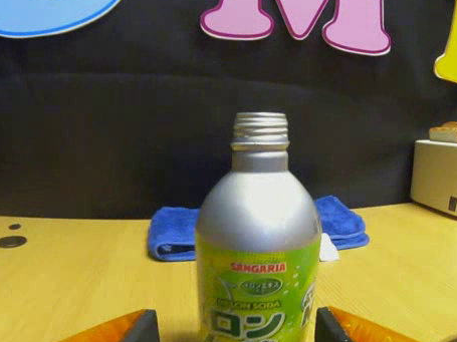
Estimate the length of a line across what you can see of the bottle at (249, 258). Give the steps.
Physical span: about 5.1 cm
Endpoints: (197, 258), (317, 258)
Span in pixels = 317 - 197 = 120 px
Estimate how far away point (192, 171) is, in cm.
50.7
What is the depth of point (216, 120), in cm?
48.6
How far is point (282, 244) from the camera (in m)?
0.123
